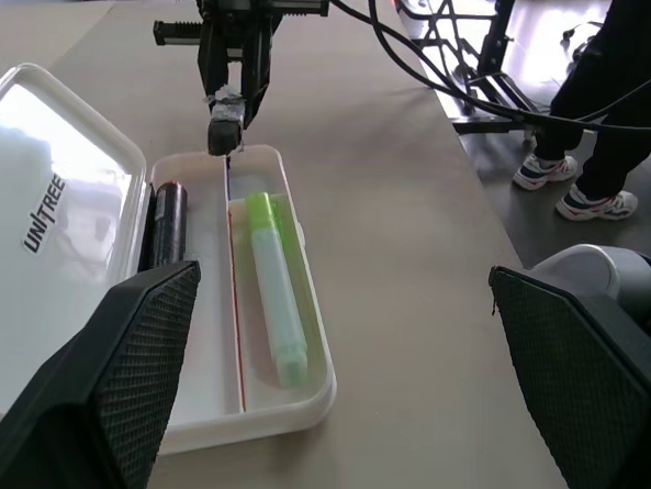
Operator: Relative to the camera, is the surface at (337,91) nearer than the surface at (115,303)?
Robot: No
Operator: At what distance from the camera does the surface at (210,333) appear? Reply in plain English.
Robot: It's 21.3 centimetres away.
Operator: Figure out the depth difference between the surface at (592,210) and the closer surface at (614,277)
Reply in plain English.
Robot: Depth difference is 100.1 centimetres.
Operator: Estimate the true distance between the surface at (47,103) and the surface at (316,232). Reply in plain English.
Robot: Just about 16.4 centimetres.
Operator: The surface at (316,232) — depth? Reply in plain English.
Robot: Somewhere near 26.6 centimetres.
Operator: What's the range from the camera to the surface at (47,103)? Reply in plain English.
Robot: Roughly 22.5 centimetres from the viewpoint.
